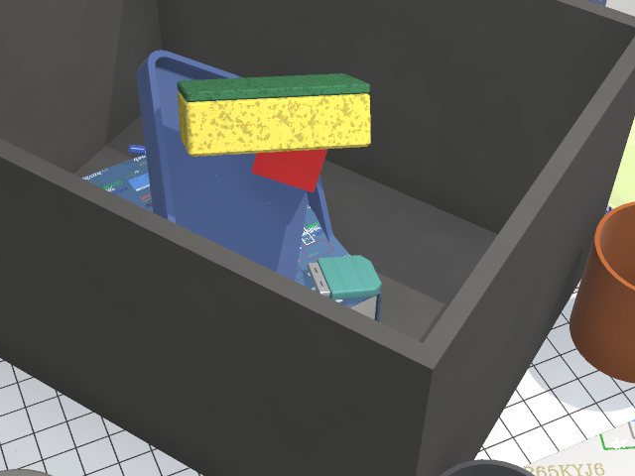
What's the distance to the plug @ (344, 277) from the camera position? Measure in centimeters. Say it as you would aloud.
=> Seventy-three centimetres
Depth reading at the sponge @ (273, 114)? Measure in centimeters. Say it as you would aloud.
=> Sixty-five centimetres
Compare point (56, 269) with point (386, 125): which one is closer to the camera?
=> Point (56, 269)
Could you estimate how far point (388, 371) is from the camera? Measure in centimeters. Say it as you would aloud.
=> Forty-eight centimetres
please estimate depth for point (287, 454)
Measure in centimeters. Say it as you would aloud.
=> Fifty-nine centimetres
Please determine how far apart the sponge @ (273, 114) and the plug @ (344, 277) are. Measure in centimeters. Say it as you would aloud.
=> Fourteen centimetres
Distance of point (308, 202) from the lens? Measure in centimeters. Say it as you would aloud.
=> Seventy-nine centimetres
